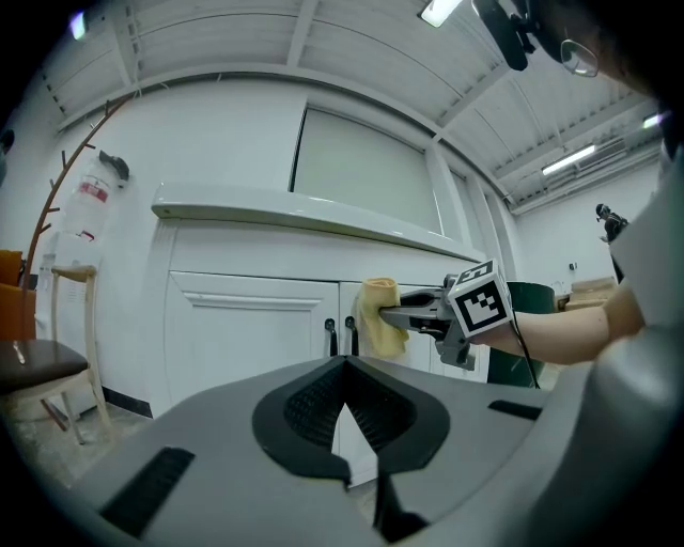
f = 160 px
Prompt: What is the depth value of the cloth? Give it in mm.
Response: 289 millimetres

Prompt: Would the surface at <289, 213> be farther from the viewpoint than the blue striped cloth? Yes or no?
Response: This photo doesn't show any blue striped cloth.

